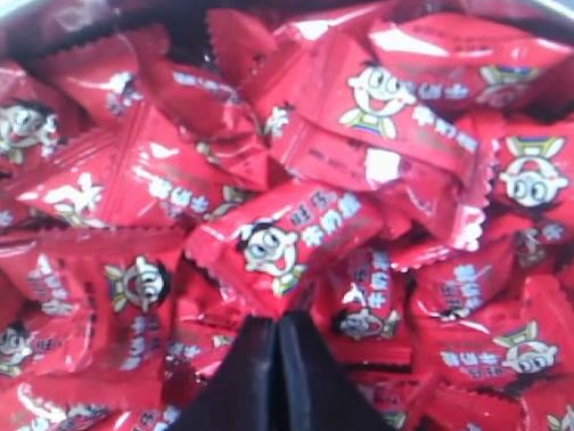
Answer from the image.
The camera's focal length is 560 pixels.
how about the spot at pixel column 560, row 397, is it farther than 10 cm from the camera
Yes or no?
yes

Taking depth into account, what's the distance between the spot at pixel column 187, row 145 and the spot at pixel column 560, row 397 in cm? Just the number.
10.8

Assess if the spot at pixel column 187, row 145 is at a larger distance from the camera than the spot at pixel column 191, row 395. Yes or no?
no

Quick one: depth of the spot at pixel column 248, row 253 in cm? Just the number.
11.4

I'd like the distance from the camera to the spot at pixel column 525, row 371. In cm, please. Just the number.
13.8

